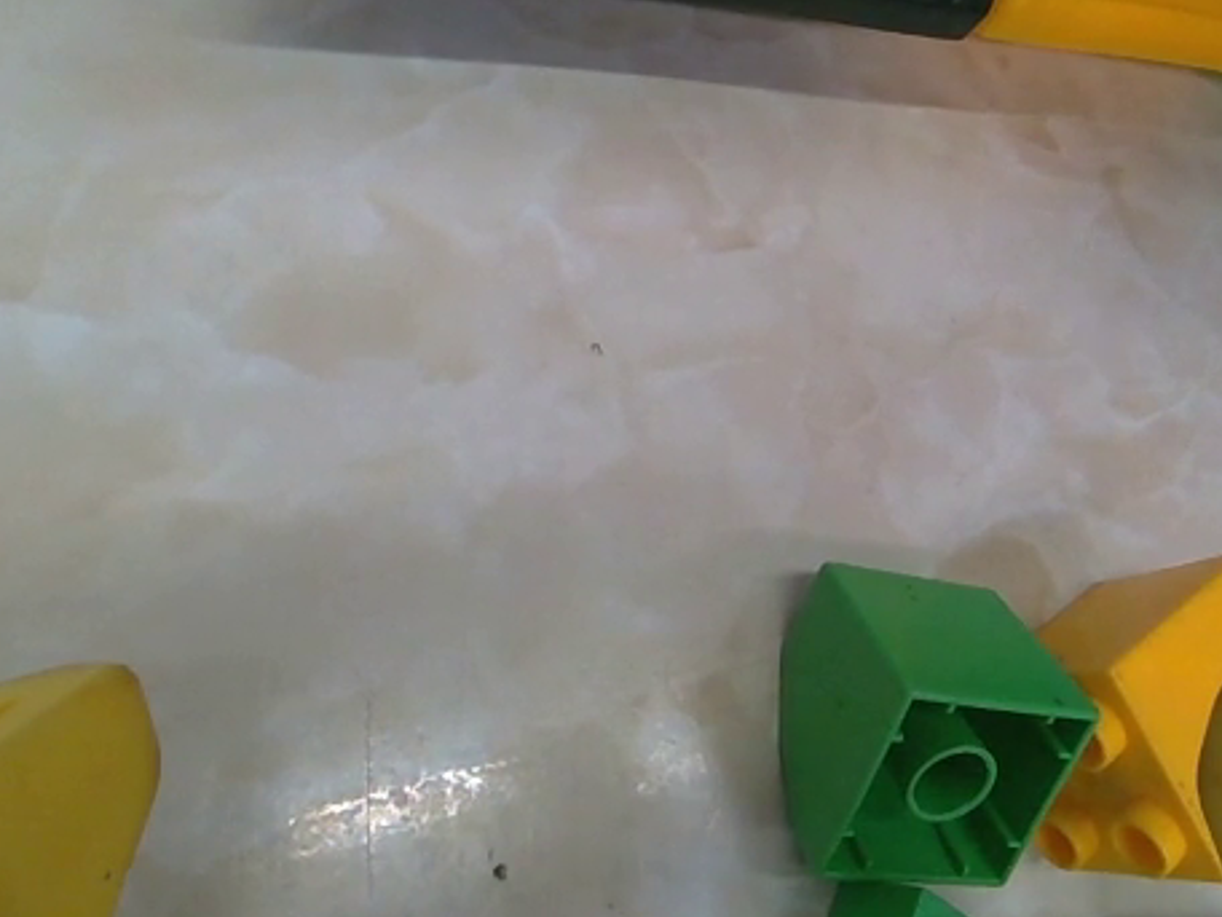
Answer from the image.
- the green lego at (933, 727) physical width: 41 mm
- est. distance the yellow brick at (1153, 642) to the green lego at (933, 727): 36 mm
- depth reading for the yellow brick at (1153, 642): 149 mm
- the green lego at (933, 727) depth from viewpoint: 141 mm
